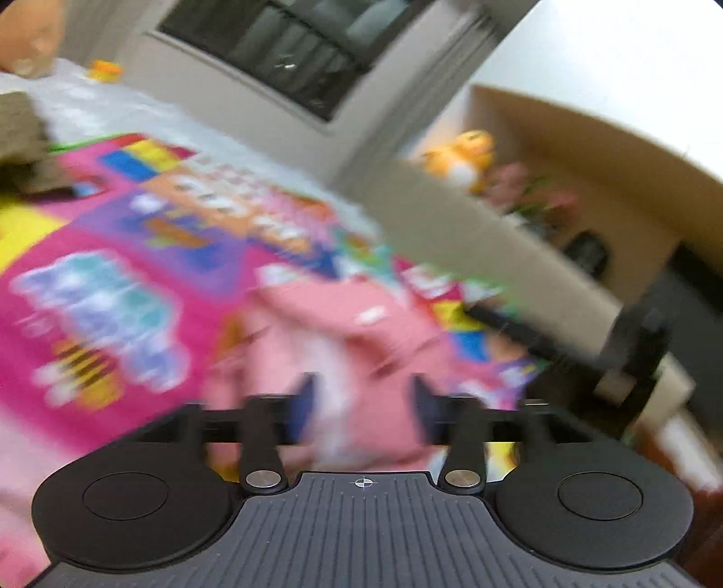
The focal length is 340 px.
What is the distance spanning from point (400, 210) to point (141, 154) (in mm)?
987

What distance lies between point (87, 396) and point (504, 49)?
6.367 ft

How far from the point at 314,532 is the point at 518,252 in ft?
3.079

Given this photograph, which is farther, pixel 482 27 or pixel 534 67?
pixel 482 27

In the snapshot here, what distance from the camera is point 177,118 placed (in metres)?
0.840

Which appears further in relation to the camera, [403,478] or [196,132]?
[196,132]

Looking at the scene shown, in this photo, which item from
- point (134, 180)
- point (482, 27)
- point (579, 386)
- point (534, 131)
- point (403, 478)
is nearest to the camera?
point (403, 478)

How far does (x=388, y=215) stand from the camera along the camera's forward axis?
1329mm

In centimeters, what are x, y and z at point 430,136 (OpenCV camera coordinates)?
(33.2, -78.4, 148.6)

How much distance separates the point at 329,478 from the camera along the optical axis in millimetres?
62

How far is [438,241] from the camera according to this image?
1.084 meters

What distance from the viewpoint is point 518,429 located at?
7.9 cm

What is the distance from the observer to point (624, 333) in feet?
0.753

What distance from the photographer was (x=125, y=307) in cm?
21.5

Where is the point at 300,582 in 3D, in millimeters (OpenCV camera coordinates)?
(-9, 41, 35)

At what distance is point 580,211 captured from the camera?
1308mm

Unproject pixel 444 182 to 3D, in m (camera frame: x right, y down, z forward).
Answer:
(0.307, -0.432, 1.185)

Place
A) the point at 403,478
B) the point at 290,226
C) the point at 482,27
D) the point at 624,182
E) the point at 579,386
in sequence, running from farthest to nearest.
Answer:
1. the point at 482,27
2. the point at 624,182
3. the point at 290,226
4. the point at 579,386
5. the point at 403,478

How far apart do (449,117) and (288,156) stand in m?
1.123

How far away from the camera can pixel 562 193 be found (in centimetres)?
94.0

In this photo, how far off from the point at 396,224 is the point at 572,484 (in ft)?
4.145

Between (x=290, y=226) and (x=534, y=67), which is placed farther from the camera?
(x=534, y=67)

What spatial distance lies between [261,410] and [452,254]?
0.994 meters
